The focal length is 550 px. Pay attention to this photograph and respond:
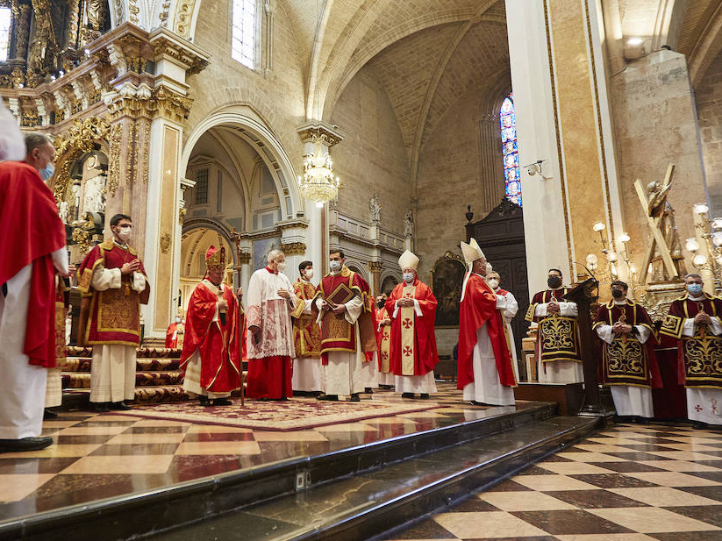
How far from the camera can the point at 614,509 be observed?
3.02m

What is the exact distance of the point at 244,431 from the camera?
3703 mm

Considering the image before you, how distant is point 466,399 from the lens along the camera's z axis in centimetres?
742

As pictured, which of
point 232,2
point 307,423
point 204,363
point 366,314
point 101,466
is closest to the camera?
point 101,466

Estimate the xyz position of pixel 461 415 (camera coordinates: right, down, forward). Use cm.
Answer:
(89, 132, 527)

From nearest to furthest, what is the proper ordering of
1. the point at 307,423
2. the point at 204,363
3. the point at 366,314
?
the point at 307,423 < the point at 204,363 < the point at 366,314

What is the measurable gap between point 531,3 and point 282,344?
653 centimetres

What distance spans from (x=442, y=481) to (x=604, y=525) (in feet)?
2.44

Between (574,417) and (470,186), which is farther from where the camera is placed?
(470,186)

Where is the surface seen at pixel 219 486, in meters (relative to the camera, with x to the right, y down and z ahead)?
(-0.59, 0.88, 2.23)

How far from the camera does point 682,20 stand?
10.2m

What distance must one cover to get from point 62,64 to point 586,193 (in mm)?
12114

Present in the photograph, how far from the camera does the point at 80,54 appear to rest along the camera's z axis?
1208 cm

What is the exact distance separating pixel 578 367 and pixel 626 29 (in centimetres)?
533

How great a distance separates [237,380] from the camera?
249 inches

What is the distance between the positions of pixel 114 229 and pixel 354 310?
348 cm

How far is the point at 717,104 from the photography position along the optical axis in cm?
1523

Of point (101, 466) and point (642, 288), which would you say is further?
point (642, 288)

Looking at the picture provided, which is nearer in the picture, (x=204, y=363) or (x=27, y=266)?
(x=27, y=266)

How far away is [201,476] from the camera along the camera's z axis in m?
2.20

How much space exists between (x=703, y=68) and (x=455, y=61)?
24.8 ft

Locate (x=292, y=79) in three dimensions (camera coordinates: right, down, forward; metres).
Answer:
(-2.01, -5.48, 15.28)

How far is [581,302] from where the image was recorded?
755 cm
